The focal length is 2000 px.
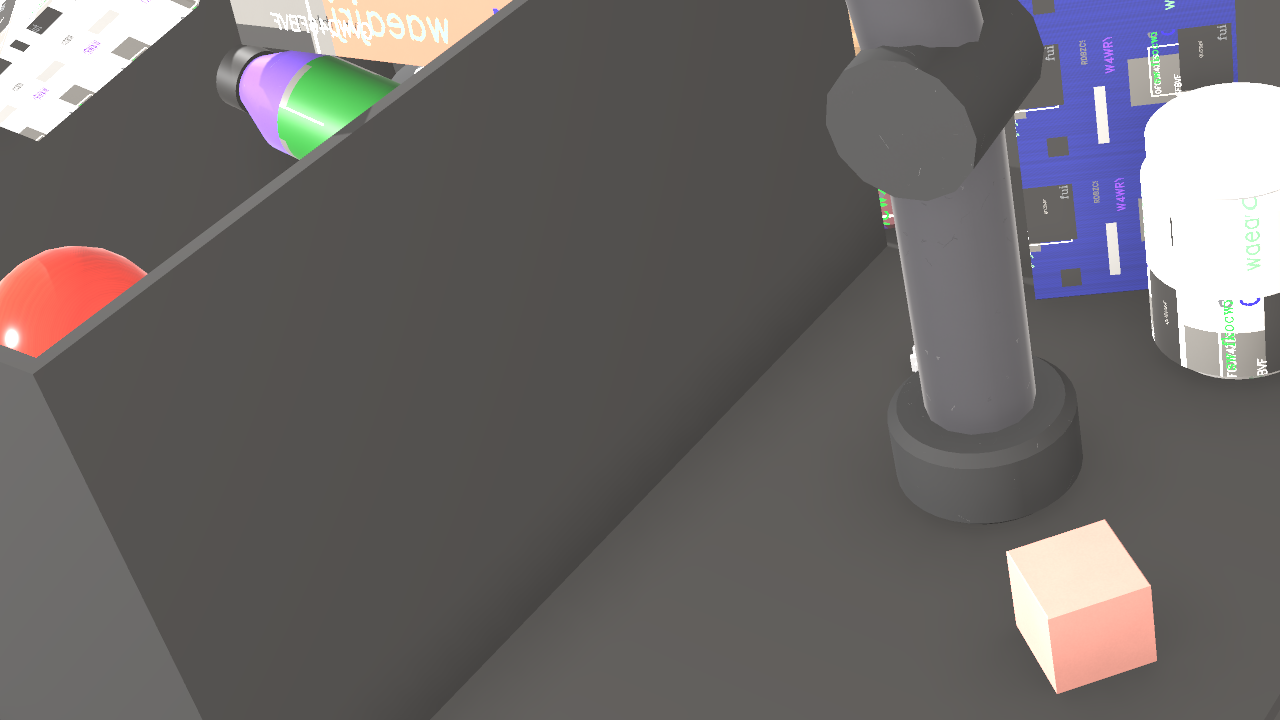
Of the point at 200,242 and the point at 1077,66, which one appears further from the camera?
the point at 1077,66

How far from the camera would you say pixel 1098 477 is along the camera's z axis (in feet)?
2.489

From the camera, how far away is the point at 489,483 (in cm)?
72.7

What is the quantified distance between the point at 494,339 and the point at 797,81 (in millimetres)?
195

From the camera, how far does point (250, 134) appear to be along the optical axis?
98.6 cm

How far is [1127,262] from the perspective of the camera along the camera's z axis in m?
0.837

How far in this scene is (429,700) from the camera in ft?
2.388

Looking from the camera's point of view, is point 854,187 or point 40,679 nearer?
point 40,679

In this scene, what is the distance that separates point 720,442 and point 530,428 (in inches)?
4.46

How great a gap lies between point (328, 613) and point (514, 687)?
0.298 feet

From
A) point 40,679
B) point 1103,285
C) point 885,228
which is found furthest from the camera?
point 885,228

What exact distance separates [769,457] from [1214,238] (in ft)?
0.636

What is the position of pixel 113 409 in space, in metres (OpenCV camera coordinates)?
(-0.154, 0.014, 0.583)

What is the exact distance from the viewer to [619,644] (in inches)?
29.18

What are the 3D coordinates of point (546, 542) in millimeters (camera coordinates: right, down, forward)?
(-36, 70, 762)

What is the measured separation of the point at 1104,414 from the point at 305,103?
0.359m

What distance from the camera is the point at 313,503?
25.89 inches

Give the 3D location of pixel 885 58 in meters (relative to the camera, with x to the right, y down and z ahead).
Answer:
(0.079, -0.097, 0.644)

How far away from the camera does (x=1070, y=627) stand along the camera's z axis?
0.660m

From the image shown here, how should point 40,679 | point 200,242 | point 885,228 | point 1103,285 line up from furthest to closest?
point 885,228 > point 1103,285 > point 40,679 > point 200,242

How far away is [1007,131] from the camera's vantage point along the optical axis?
96.8 centimetres

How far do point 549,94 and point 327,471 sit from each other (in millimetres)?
155

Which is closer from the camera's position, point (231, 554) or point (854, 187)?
point (231, 554)
